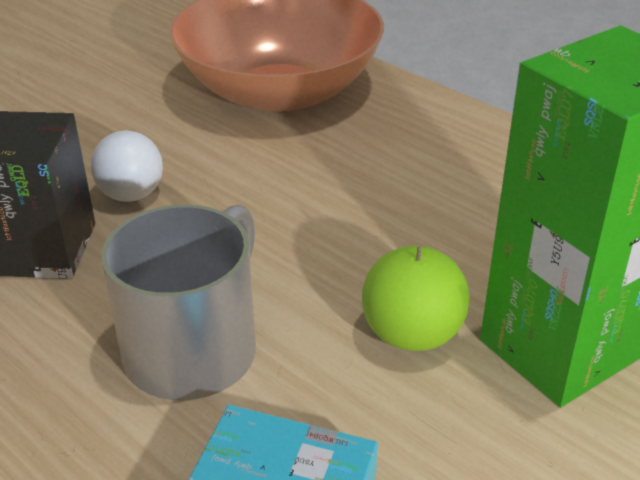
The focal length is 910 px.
### How far does the ball at 126,166 lie from the point of view of this shot?
About 657 mm from the camera.

### please estimate depth for the box at 570,219
464 mm from the camera.

### Determine whether the mug at 189,324 or the surface at 485,232 is closer to the camera.
The mug at 189,324 sits closer.

### How far off is the box at 570,219 from the bowl at 277,48?
approx 469 mm

### How far away does the bowl at 277,48 sit from the point where this was shot?
That's 867 mm.

### i need the depth for the surface at 569,155
The camera is 448 mm from the surface at 569,155.

